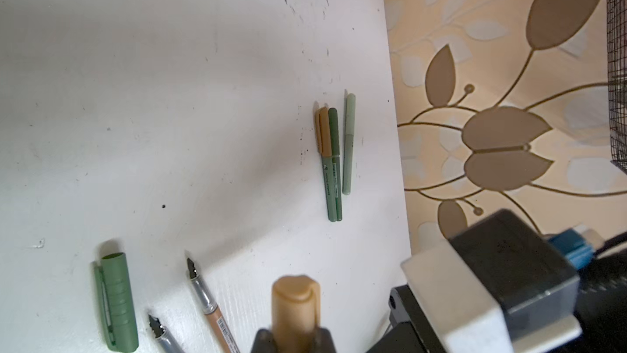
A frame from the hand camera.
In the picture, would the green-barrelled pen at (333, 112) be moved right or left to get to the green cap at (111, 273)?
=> left
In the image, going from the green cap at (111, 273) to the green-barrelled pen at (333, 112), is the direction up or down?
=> up
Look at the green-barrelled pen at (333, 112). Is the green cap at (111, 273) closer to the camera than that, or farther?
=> closer
